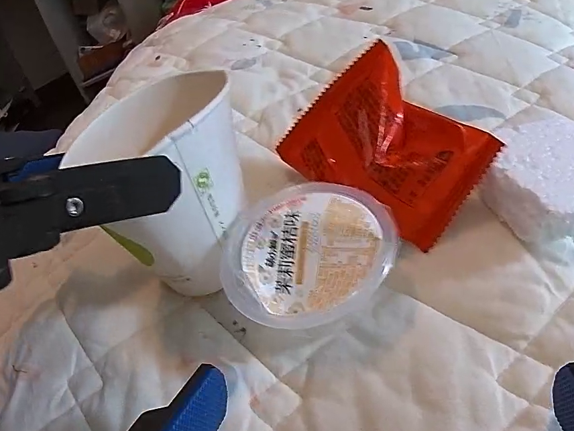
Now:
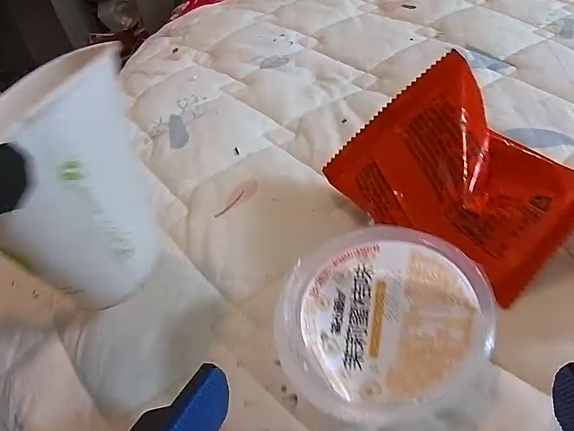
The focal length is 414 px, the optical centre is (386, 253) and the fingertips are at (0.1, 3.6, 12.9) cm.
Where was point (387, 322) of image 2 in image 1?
[309, 255]
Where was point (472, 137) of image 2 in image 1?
[388, 108]
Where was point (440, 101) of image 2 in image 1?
[364, 82]
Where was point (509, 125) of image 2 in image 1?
[440, 103]
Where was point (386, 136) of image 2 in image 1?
[324, 116]
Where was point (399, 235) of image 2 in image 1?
[323, 188]
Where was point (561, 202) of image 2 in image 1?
[463, 154]
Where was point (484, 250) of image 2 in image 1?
[396, 197]
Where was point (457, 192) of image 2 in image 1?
[373, 151]
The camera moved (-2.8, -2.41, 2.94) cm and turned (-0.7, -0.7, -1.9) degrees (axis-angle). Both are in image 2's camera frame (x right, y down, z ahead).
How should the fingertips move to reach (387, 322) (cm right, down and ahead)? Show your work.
In image 1: (309, 255)
Lens distortion: small
Without the rotation = (309, 255) rotated by (0.7, 0.7, 1.9) degrees = (314, 247)
Parallax in y = 247 − 322 = -75 px
Pixels from centre = 247 − 253 = -6 px
Depth = (focal length × move down − pixels from centre × move ahead) / parallax = (414 × (-2.41) − (-6) × 2.94) / (-75) = (-997.74 − (-17.64)) / (-75) = -980.1 / (-75) = 13.1 cm
Right of the camera = (x − centre x) × depth / focal length = (387 − 386) × 13.1 / 414 = 0.0 cm
Down from the camera = (y − centre y) × depth / focal length = (322 − 253) × 13.1 / 414 = 2.2 cm
Offset = (right, down, depth) − fingertips = (0.0, 2.2, 13.1) − (0.1, 3.6, 12.9) = (-0.1, -1.4, 0.2) cm
Would closing now pinch that exact spot? maybe
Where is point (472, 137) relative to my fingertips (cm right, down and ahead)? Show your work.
In image 1: (388, 108)
Lens distortion: small
Without the rotation = (388, 108) rotated by (0.7, 0.7, 1.9) degrees = (398, 102)
Parallax in x = 398 − 472 = -74 px
Pixels from centre = 398 − 386 = 12 px
Depth = (focal length × move right − pixels from centre × move ahead) / parallax = (414 × (-2.8) − 12 × 2.94) / (-74) = (-1159.2 − 35.28) / (-74) = -1194.48 / (-74) = 16.1 cm
Right of the camera ≈ 3.5 cm
Down from the camera ≈ -4.7 cm
Offset = (right, down, depth) − fingertips = (3.5, -4.7, 16.1) − (0.1, 3.6, 12.9) = (3.4, -8.3, 3.2) cm
Would closing now pinch that exact spot? no
